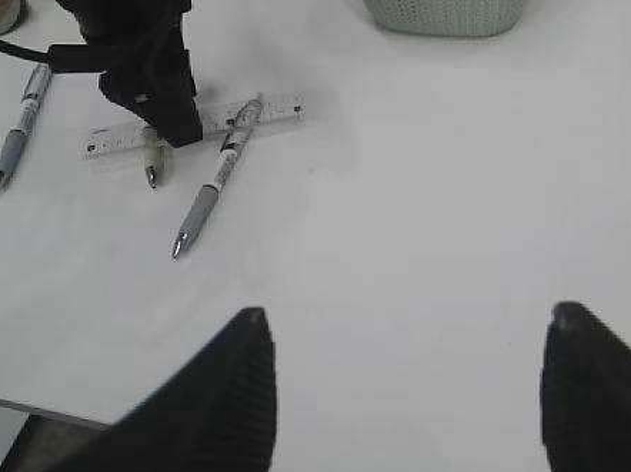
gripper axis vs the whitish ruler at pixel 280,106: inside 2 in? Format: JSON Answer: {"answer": false}
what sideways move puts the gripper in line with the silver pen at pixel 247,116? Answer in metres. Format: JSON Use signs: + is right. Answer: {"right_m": -0.109}
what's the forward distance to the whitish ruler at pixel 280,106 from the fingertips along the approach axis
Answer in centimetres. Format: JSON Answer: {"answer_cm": 40.4}
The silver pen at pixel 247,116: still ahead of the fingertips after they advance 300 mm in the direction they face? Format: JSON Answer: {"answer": true}
